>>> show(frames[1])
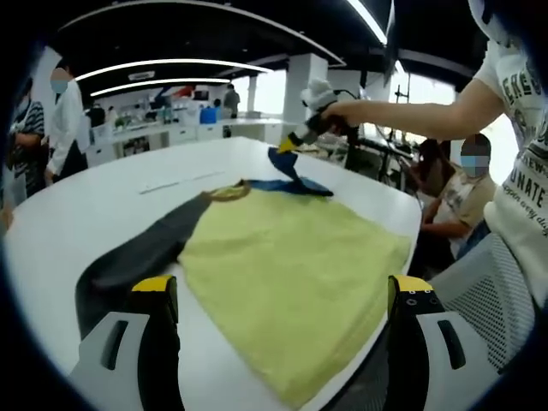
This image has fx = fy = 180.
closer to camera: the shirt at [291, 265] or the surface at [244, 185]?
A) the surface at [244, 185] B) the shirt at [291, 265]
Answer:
B) the shirt at [291, 265]
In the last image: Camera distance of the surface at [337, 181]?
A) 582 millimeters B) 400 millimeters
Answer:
A) 582 millimeters
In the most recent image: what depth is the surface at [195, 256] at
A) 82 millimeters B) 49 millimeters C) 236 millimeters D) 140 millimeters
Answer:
C) 236 millimeters
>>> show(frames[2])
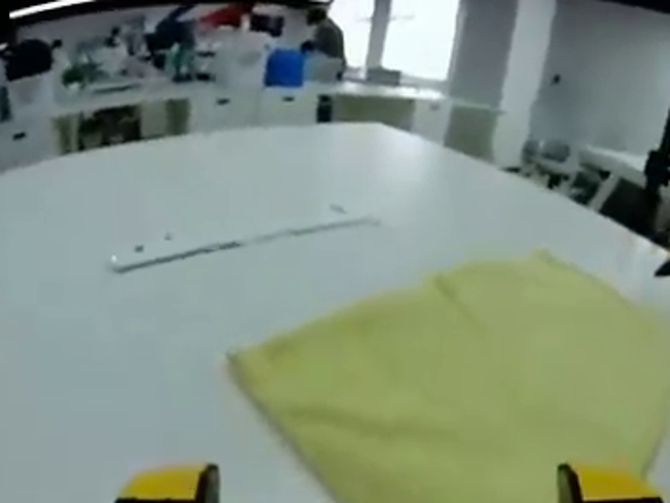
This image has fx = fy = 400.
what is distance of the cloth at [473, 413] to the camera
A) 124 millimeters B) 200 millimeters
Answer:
B) 200 millimeters
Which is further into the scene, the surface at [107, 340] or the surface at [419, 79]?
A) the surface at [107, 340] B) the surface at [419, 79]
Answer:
B) the surface at [419, 79]
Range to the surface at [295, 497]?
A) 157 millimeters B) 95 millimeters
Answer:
A) 157 millimeters
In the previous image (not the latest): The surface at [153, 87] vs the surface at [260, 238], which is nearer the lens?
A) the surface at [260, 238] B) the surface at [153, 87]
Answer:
A) the surface at [260, 238]
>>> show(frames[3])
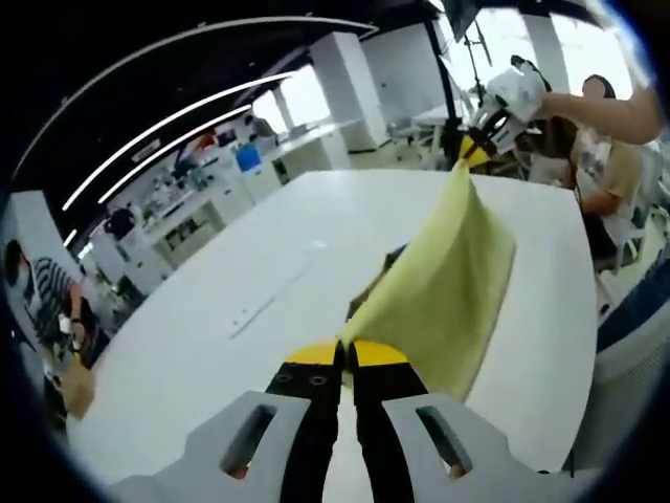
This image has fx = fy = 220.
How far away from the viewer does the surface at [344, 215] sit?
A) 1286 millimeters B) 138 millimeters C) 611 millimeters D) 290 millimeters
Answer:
C) 611 millimeters
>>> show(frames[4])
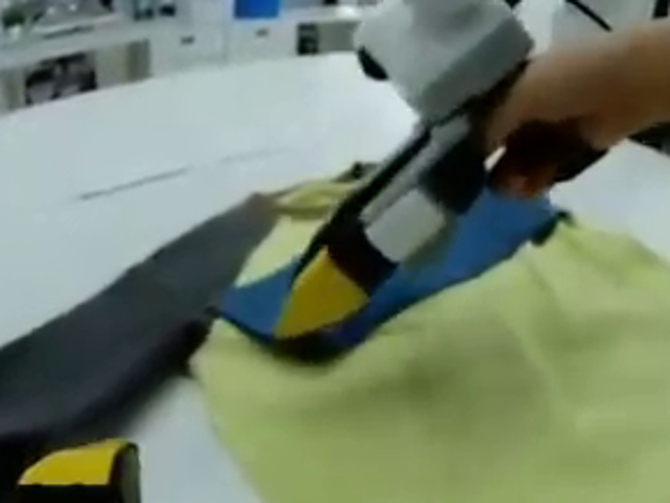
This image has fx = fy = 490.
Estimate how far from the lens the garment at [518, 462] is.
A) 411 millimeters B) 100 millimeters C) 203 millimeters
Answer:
C) 203 millimeters
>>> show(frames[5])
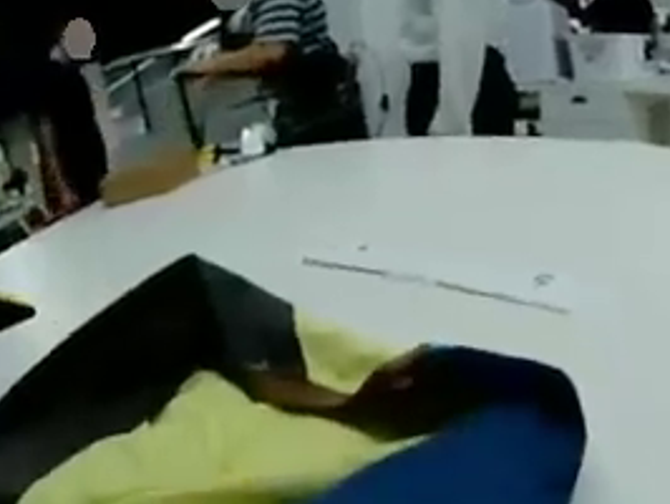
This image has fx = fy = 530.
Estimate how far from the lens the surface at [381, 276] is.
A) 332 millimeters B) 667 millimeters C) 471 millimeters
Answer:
C) 471 millimeters
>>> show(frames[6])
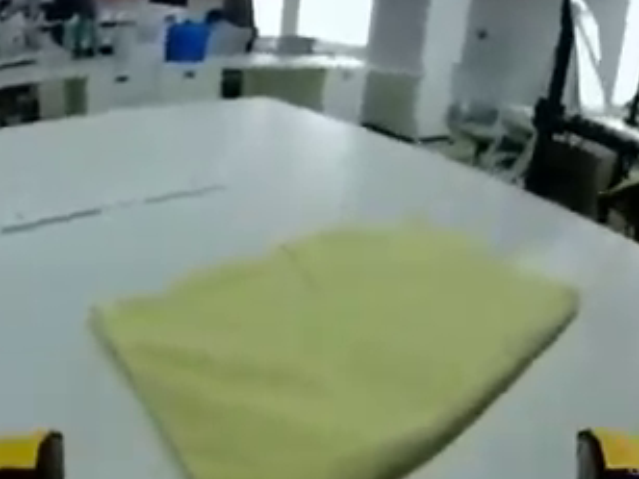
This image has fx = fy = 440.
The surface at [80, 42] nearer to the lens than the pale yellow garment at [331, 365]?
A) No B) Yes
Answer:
A) No
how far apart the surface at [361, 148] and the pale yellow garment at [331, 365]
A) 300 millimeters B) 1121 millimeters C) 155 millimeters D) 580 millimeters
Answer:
D) 580 millimeters
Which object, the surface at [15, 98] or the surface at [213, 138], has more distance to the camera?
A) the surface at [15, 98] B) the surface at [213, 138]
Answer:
A) the surface at [15, 98]
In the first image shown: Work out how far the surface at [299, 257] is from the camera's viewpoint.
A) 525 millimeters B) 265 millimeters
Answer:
B) 265 millimeters
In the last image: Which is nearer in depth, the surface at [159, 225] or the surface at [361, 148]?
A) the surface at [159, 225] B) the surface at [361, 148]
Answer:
A) the surface at [159, 225]
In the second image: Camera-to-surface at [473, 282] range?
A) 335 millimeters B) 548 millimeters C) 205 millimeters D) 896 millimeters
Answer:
A) 335 millimeters
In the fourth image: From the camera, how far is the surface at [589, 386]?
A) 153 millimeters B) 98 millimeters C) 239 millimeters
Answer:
C) 239 millimeters
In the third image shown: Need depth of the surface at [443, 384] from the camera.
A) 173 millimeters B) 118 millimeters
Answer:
A) 173 millimeters
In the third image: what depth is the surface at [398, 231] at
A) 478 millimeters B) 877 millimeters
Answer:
A) 478 millimeters
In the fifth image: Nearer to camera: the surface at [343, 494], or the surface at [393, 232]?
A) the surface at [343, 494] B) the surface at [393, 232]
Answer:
A) the surface at [343, 494]
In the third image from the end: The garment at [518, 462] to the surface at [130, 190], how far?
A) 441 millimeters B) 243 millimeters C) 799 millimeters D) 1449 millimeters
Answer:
A) 441 millimeters
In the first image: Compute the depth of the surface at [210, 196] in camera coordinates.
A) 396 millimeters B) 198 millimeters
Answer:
A) 396 millimeters
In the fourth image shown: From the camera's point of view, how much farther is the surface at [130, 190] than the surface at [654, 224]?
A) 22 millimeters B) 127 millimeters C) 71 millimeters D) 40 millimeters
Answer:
C) 71 millimeters
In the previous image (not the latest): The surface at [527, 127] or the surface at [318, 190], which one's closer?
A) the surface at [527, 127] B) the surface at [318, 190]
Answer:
B) the surface at [318, 190]
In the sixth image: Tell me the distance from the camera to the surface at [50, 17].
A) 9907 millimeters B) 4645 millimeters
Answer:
B) 4645 millimeters
